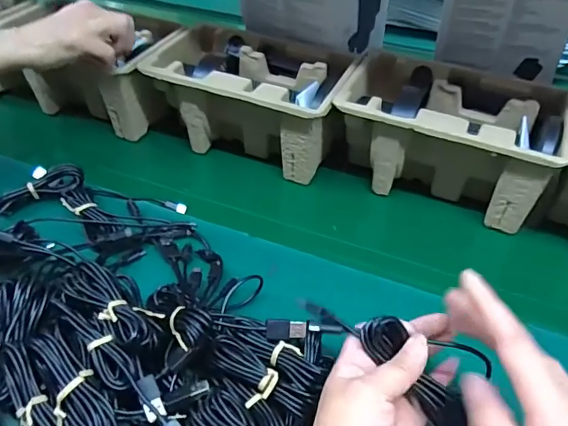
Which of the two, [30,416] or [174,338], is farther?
[174,338]

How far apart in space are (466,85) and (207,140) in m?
0.309

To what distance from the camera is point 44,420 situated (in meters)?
0.308

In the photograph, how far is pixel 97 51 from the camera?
1.639ft

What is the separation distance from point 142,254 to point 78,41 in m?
0.224

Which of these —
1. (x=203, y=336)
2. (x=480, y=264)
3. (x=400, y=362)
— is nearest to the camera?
(x=400, y=362)

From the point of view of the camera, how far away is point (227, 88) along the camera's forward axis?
0.522 meters

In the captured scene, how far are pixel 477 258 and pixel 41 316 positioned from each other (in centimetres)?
43.6

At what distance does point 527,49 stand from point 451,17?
0.101 meters

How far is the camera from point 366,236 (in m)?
0.594

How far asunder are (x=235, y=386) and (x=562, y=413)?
8.06 inches

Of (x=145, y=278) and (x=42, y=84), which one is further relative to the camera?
(x=42, y=84)

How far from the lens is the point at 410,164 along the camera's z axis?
1.814ft

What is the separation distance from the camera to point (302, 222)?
605 millimetres

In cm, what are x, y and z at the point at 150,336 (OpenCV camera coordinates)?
(-9.8, 9.1, 35.7)

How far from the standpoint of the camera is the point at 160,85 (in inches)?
22.45

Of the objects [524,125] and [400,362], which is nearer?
[400,362]

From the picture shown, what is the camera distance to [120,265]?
457 mm

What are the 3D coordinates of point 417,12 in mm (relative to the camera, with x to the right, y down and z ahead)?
(241, -364, 884)

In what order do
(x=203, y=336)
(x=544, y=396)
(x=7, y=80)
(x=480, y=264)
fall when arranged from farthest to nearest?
(x=7, y=80) → (x=480, y=264) → (x=203, y=336) → (x=544, y=396)

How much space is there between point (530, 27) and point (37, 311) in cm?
60.5

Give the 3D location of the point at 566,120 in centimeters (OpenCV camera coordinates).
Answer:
(27.9, -9.1, 48.4)

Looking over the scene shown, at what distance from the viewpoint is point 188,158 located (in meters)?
0.617
